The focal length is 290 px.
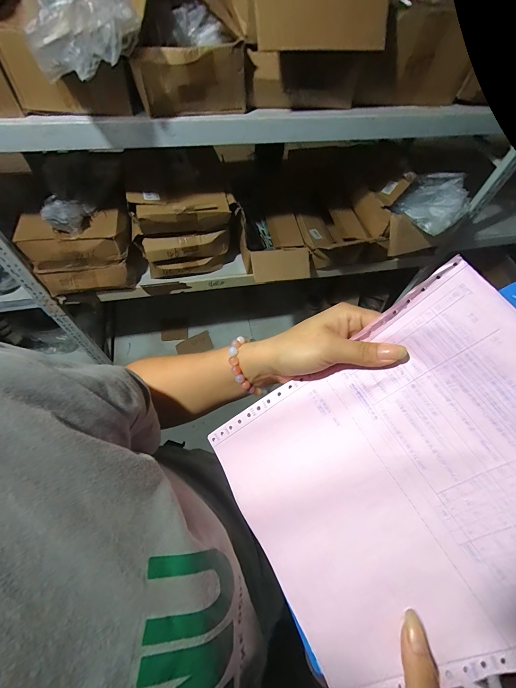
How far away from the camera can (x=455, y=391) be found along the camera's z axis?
0.216 metres

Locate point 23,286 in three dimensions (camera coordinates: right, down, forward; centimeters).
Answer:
(-72.5, -17.8, 89.9)

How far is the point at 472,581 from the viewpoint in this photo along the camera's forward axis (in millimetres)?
203

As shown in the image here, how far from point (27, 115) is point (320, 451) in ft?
2.628

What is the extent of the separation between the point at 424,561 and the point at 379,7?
80.0 centimetres

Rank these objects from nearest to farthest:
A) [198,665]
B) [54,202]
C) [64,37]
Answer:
[198,665] → [64,37] → [54,202]

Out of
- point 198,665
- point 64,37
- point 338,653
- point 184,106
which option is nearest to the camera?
point 198,665

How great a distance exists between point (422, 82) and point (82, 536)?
954 millimetres

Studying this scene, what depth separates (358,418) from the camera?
0.245m

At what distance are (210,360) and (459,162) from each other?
1687 mm

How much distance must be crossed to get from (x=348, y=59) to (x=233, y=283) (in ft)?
2.124

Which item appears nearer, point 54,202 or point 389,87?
point 389,87

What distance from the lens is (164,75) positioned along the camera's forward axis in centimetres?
52.0

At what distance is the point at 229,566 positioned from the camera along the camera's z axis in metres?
0.214

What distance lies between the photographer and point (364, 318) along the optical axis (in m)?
0.248

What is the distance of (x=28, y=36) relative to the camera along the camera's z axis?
42.7 cm

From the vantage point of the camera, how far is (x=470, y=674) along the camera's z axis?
0.634 ft

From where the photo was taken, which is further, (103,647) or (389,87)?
(389,87)

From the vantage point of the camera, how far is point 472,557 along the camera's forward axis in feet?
0.671

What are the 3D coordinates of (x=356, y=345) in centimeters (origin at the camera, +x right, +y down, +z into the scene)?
(8.1, 0.1, 23.9)

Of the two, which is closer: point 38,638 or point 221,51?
point 38,638

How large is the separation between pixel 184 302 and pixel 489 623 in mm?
1506

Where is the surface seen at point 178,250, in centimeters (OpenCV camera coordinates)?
(-24.6, -29.0, 89.7)
